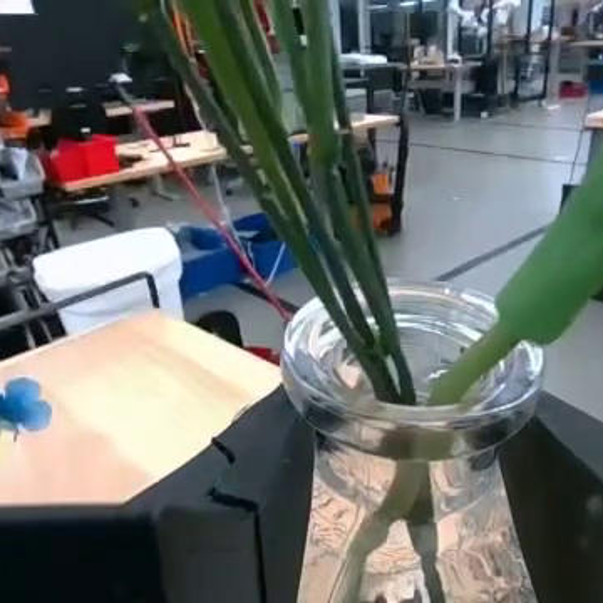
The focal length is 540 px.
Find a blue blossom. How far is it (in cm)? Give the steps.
Location: (17, 409)
Opposite edges: (7, 384), (12, 429)
Size in the image = √((12 - 7)² + (429 - 384)²) = 45 px
Physical size ≈ 2.2 cm
Distance from the camera = focal length × physical size / size in the image = 540 × 2.2 / 45 = 26.4 cm
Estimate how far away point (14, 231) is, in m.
1.89
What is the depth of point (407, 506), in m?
0.09
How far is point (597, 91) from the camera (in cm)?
481.5
